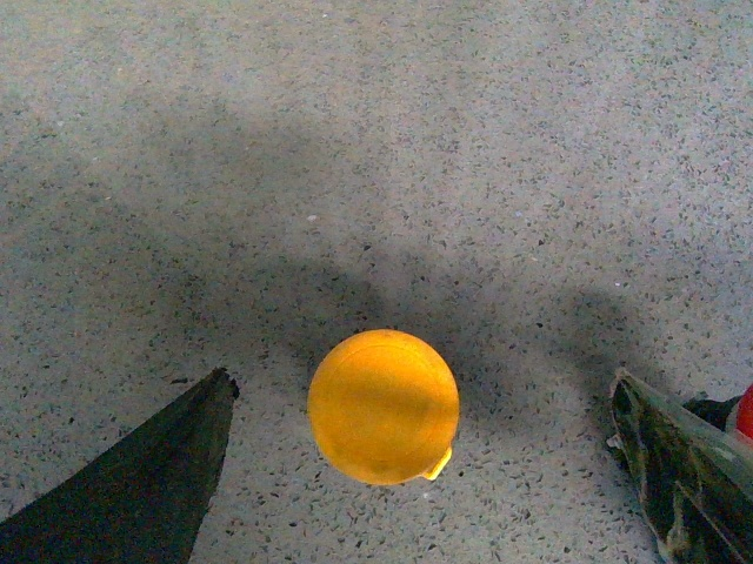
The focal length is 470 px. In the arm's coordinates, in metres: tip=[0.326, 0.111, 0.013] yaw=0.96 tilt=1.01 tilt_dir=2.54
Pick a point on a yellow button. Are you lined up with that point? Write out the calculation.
Yellow button: at (382, 405)
Spot straight below the gripper: (413, 398)
Offset right in the picture ≈ -0.007 m
Offset up in the picture ≈ -0.002 m
Picture right, in the arm's axes = (cos(yaw), sin(yaw)) = (cos(0.96), sin(0.96)) = (0.574, 0.819)
Picture up, in the arm's axes = (-sin(yaw), cos(yaw)) = (-0.819, 0.574)
Move = offset right · picture right + offset up · picture up = -0.007 · (0.574, 0.819) + (-0.002) · (-0.819, 0.574) = (-0.002, -0.007) m
Goal = tip + move = (0.326, 0.111) + (-0.002, -0.007) = (0.324, 0.104) m
Length of the move = √((-0.002)² + (-0.007)²) = 0.007 m
Lined up (within 0.02 m)? 0.007 < 0.02, so yes
